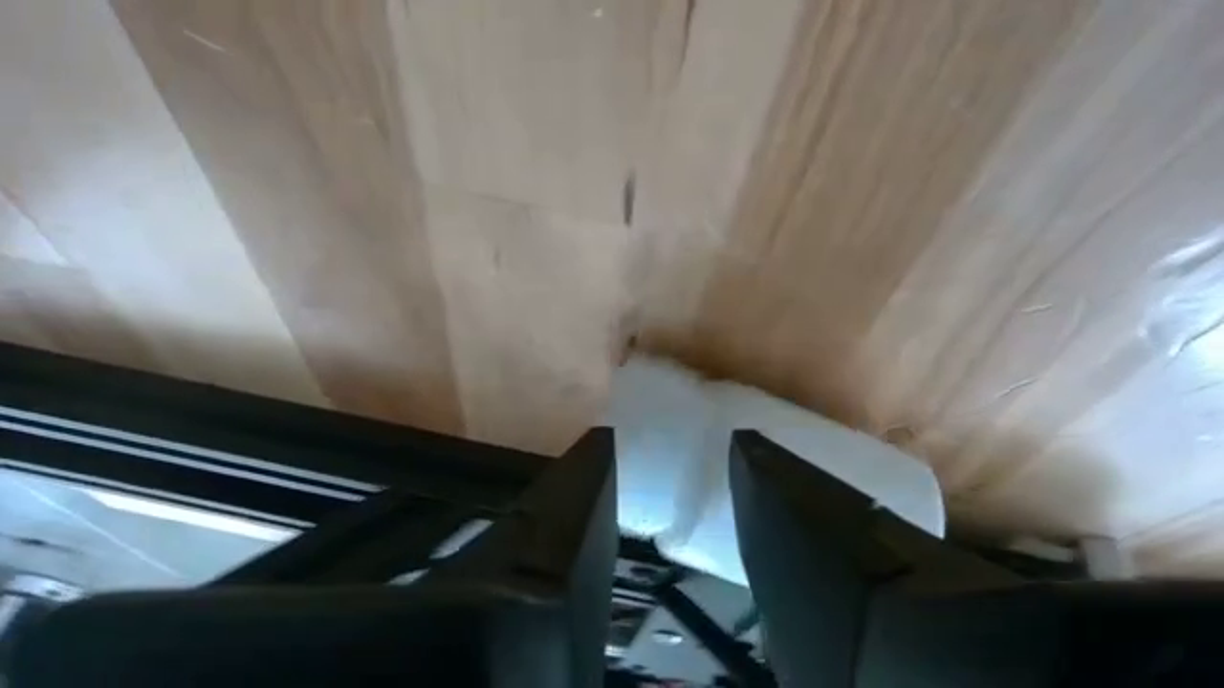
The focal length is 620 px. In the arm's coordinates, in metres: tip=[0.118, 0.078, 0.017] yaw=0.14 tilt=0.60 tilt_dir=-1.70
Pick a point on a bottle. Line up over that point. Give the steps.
Bottle: at (660, 450)
Spot straight below the gripper: (706, 301)
Offset right in the picture ≈ -0.005 m
Offset up in the picture ≈ -0.021 m
Picture right, in the arm's axes = (cos(yaw), sin(yaw)) = (cos(0.14), sin(0.14)) = (0.990, 0.140)
Picture up, in the arm's axes = (-sin(yaw), cos(yaw)) = (-0.140, 0.990)
Move = offset right × picture right + offset up × picture up = -0.005 × (0.990, 0.140) + (-0.021) × (-0.140, 0.990) = (-0.002, -0.021) m
Goal = tip + move = (0.118, 0.078) + (-0.002, -0.021) = (0.116, 0.057) m
Distance to move = √((-0.002)² + (-0.021)²) = 0.021 m
Lined up to begin with (within 0.02 m)? 0.021 ≥ 0.02, so no
